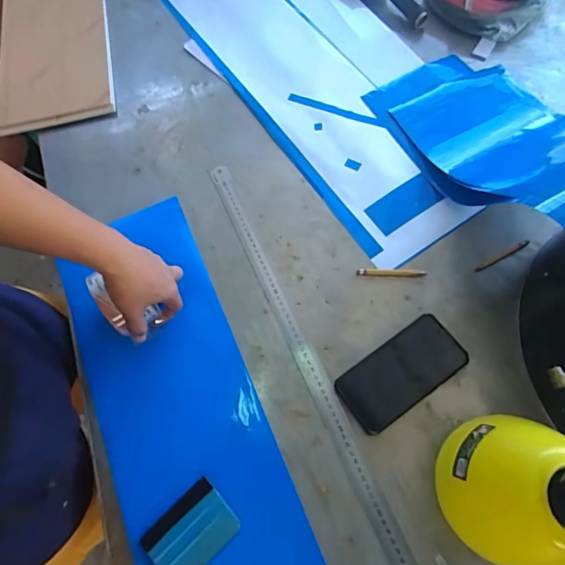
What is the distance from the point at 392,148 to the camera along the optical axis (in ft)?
2.254

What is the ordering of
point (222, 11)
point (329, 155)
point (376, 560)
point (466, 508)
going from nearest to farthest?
point (466, 508) → point (376, 560) → point (329, 155) → point (222, 11)

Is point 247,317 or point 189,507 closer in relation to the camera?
point 189,507

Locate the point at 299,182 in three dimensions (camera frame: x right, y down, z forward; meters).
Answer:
(0.026, -0.158, 0.688)

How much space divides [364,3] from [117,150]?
543 millimetres

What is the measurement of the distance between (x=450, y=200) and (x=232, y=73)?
44.2cm

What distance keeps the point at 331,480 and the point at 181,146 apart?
53.9 cm

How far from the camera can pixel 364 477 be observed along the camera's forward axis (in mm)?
535

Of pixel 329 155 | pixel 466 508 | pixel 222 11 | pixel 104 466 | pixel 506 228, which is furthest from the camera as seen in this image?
pixel 222 11

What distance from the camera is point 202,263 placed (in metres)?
0.646

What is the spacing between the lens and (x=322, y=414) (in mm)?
564

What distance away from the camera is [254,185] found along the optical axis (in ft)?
2.255

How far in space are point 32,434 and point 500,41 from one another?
92.9 cm

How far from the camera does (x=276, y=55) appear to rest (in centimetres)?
79.7

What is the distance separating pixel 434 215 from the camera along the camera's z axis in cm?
64.6

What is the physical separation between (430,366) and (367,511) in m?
0.188

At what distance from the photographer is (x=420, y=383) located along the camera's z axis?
0.563 meters

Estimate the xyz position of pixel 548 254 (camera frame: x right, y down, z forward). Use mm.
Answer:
(329, -35, 540)

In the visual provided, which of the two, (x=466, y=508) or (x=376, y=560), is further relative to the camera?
(x=376, y=560)

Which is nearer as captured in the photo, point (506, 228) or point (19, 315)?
point (19, 315)

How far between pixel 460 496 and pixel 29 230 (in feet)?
1.568

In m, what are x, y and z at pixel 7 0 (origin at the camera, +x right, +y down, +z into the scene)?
(-0.608, -0.626, 0.955)

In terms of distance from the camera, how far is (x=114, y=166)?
2.348 ft
